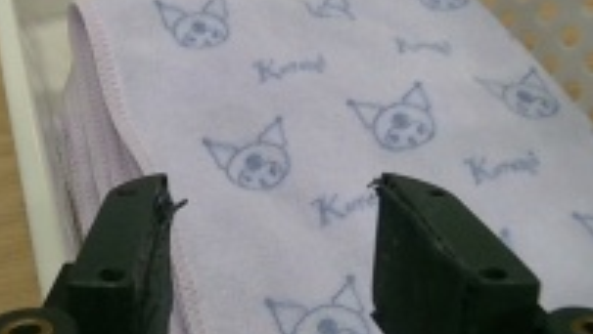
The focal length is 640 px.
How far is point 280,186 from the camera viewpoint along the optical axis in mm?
202

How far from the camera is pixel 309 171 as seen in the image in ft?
0.675

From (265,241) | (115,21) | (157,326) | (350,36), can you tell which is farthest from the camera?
(350,36)

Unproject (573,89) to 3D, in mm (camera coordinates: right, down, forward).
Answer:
(104, -29, 260)

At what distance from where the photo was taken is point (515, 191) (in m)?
0.217

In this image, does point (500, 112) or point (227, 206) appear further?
point (500, 112)

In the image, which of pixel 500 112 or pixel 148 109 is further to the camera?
pixel 500 112

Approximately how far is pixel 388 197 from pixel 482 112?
0.139 m

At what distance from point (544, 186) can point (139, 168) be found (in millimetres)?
133

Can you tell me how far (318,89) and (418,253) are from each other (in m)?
0.139

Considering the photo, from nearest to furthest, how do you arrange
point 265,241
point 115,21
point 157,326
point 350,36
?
1. point 157,326
2. point 265,241
3. point 115,21
4. point 350,36

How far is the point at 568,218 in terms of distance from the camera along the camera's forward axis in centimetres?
21.9

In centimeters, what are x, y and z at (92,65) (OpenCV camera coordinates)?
(-6.9, -3.4, 20.9)

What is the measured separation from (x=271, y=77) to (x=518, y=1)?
11.7cm

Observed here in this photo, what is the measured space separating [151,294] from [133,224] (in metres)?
0.010

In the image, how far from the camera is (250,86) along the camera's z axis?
221 mm

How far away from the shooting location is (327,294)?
181 mm

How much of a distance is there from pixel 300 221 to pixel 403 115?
0.057 meters

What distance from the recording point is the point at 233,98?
0.711 feet

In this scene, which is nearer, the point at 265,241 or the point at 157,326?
the point at 157,326

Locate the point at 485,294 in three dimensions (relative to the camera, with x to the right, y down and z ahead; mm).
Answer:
(22, 15, 77)

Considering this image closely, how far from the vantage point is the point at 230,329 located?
16.8 cm

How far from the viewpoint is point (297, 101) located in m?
0.220
